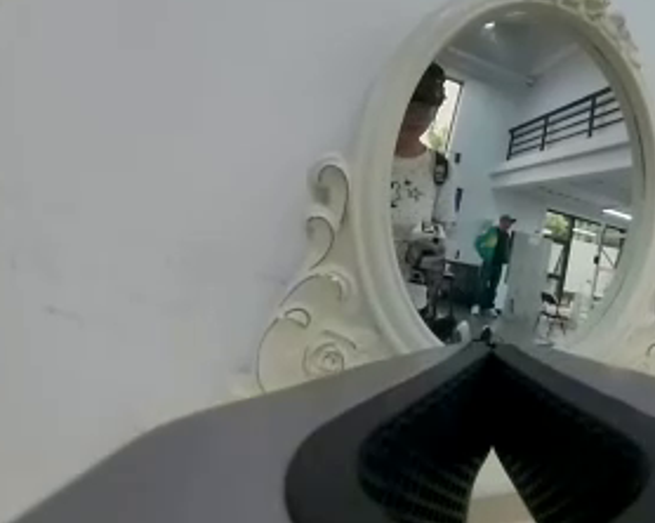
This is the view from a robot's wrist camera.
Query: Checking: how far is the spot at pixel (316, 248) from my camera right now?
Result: approx. 17.5 in
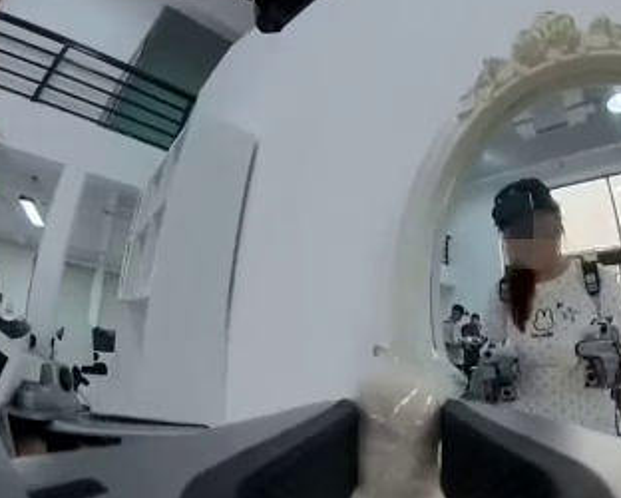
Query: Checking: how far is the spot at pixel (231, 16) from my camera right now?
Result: approx. 133.8 in
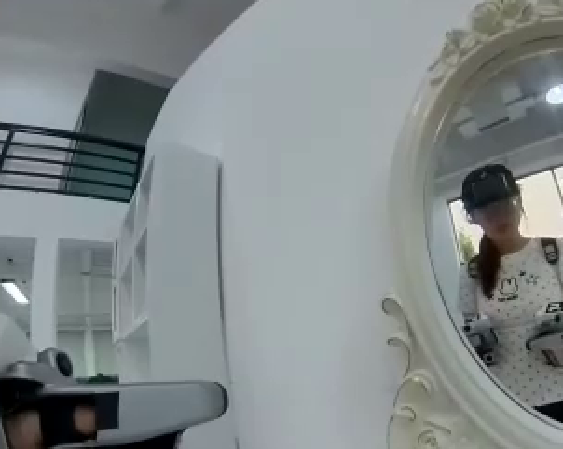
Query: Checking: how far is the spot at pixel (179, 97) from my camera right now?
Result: approx. 95.3 in
